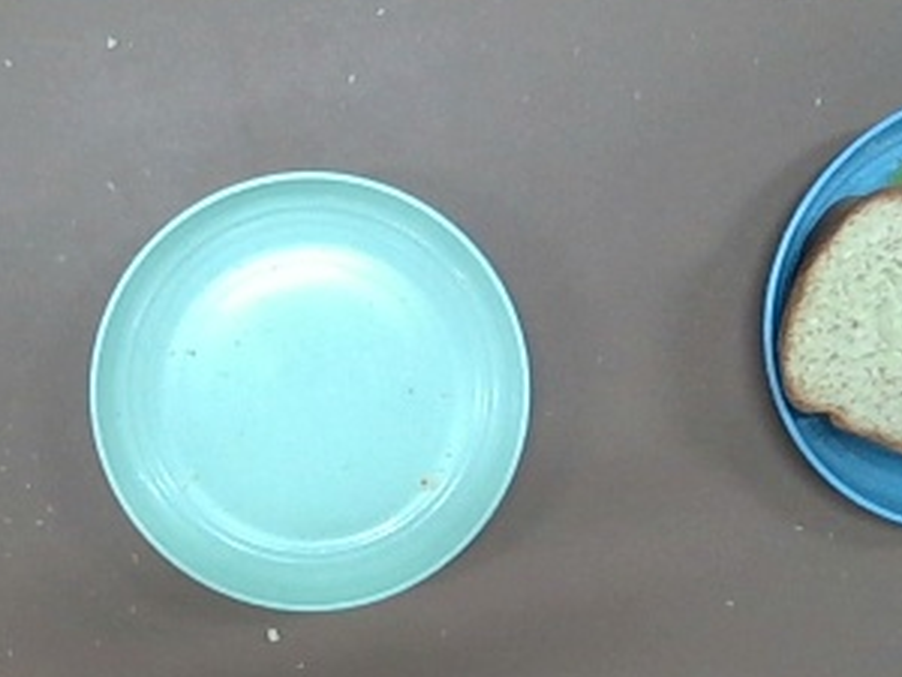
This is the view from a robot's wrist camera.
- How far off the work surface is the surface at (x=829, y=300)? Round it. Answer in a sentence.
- Measured up from the work surface, the surface at (x=829, y=300) is at 0.04 meters.
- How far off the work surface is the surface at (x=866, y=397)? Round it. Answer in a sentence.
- Relative to the work surface, the height of the surface at (x=866, y=397) is 0.04 meters.
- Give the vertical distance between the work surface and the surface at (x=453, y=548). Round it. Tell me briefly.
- The surface at (x=453, y=548) is 0.02 meters above the work surface.
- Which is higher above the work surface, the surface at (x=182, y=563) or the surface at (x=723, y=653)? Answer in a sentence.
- Of the surface at (x=182, y=563) and the surface at (x=723, y=653), the surface at (x=182, y=563) is higher.
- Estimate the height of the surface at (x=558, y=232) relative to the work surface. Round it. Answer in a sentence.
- Measured up from the work surface, the surface at (x=558, y=232) is at 0.00 meters.
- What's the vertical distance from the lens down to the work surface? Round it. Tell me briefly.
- The camera is 0.55 meters above the work surface.
